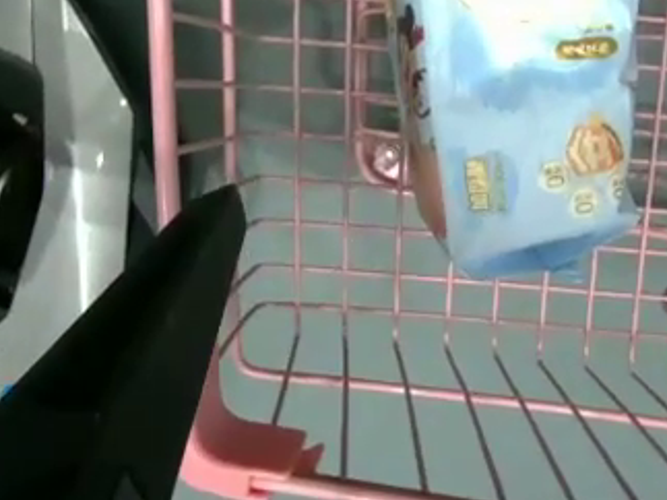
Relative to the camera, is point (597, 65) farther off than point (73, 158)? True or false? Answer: False.
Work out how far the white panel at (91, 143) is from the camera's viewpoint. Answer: 76.1 cm.
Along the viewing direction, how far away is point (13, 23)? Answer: 72.2 cm.
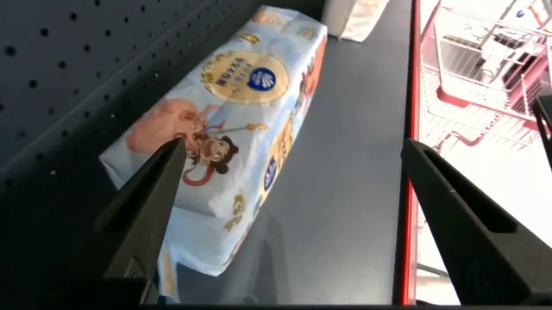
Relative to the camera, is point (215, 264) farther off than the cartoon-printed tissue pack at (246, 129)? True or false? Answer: True.
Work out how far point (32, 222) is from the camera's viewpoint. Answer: 22.1 cm.
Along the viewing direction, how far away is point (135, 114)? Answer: 30.2 cm.
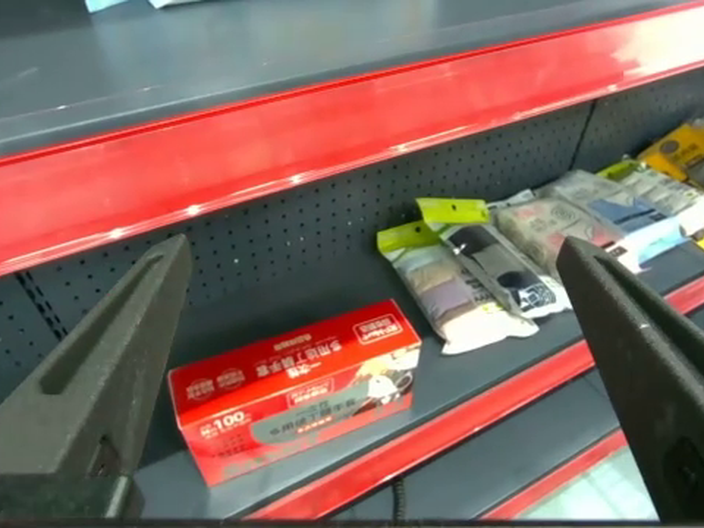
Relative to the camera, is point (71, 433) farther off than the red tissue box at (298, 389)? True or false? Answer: False.
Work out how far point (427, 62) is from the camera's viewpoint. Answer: 23.4 cm.
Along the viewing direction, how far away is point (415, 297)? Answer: 67.0 cm.
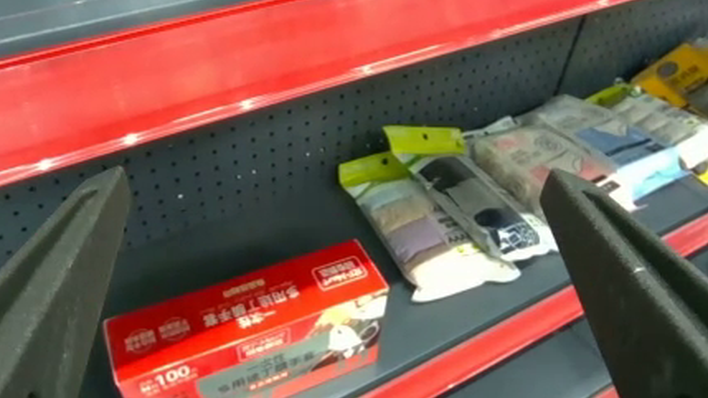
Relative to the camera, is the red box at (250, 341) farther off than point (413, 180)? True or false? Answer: False.
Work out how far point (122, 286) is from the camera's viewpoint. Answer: 61.3 cm.
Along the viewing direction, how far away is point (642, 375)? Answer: 9.3 cm.
